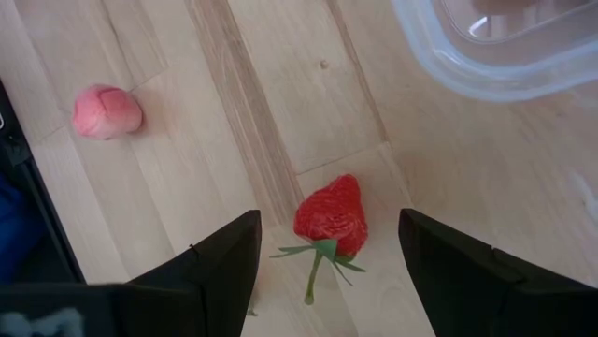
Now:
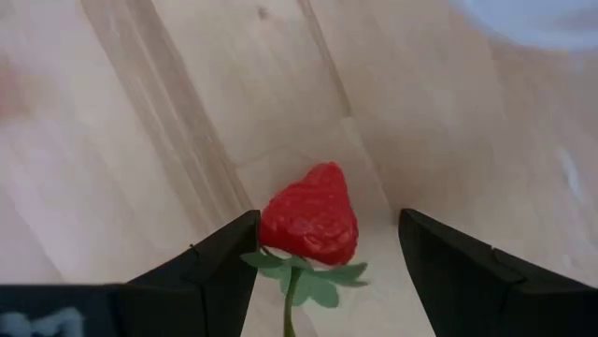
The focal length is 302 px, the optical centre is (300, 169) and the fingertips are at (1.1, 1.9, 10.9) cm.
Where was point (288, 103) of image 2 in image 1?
[338, 130]
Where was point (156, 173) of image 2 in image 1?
[241, 176]
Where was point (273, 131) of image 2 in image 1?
[326, 149]
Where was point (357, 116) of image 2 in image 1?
[392, 141]
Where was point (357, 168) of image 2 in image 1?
[390, 181]
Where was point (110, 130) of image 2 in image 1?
[214, 144]
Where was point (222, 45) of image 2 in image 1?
[294, 86]
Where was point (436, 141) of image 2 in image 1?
[458, 163]
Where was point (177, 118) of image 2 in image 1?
[259, 137]
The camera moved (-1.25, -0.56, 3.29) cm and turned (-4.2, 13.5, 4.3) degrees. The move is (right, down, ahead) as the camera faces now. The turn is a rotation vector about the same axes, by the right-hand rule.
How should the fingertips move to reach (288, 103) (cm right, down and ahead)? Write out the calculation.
Same point in image 1: (338, 130)
Lens distortion: small
Without the rotation = (338, 130) rotated by (4.2, -13.5, -4.3) degrees = (263, 107)
Parallax in x = 263 − 288 = -25 px
Pixels from centre = 263 − 300 = -37 px
Depth = (focal length × move right − pixels from centre × move ahead) ÷ parallax = (302 × (-1.25) − (-37) × 3.29) ÷ (-25) = (-377.5 − (-121.73)) ÷ (-25) = -255.77 ÷ (-25) = 10.2 cm
Right of the camera = (x − centre x) × depth ÷ focal length = (288 − 300) × 10.2 ÷ 302 = -0.4 cm
Down from the camera = (y − centre y) × depth ÷ focal length = (103 − 169) × 10.2 ÷ 302 = -2.2 cm
Offset = (right, down, depth) − fingertips = (-0.4, -2.2, 10.2) − (1.1, 1.9, 10.9) = (-1.5, -4.1, -0.7) cm
Is that point where the fingertips would close? no
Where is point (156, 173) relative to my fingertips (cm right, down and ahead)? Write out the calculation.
Same point in image 1: (241, 176)
Lens distortion: small
Without the rotation = (241, 176) rotated by (4.2, -13.5, -4.3) degrees = (162, 161)
Parallax in y = 161 − 173 = -12 px
Pixels from centre = 161 − 169 = -8 px
Depth = (focal length × move down − pixels from centre × move ahead) ÷ parallax = (302 × (-0.56) − (-8) × 3.29) ÷ (-12) = (-169.12 − (-26.32)) ÷ (-12) = -142.8 ÷ (-12) = 11.9 cm
Right of the camera = (x − centre x) × depth ÷ focal length = (156 − 300) × 11.9 ÷ 302 = -5.7 cm
Down from the camera = (y − centre y) × depth ÷ focal length = (173 − 169) × 11.9 ÷ 302 = 0.2 cm
Offset = (right, down, depth) − fingertips = (-5.7, 0.2, 11.9) − (1.1, 1.9, 10.9) = (-6.8, -1.7, 1.0) cm
Is that point where the fingertips would close? no
